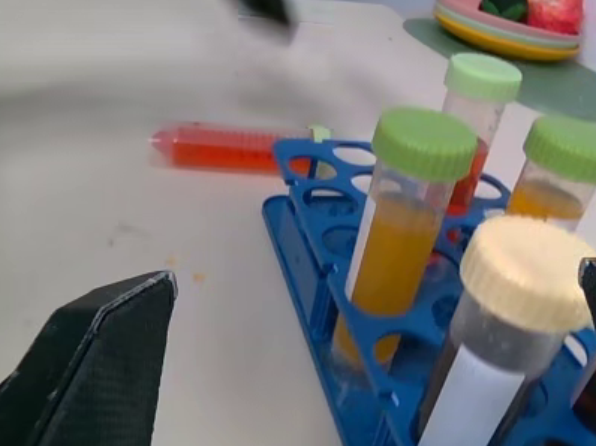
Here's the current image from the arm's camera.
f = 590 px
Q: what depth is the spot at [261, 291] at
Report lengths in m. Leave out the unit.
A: 0.293
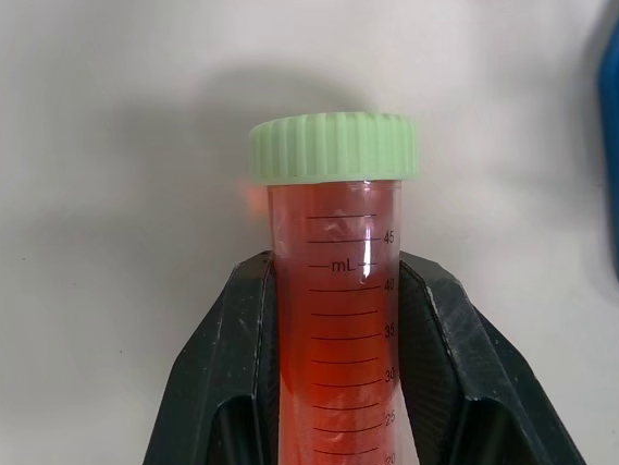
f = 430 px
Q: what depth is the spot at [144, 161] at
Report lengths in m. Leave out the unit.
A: 0.101
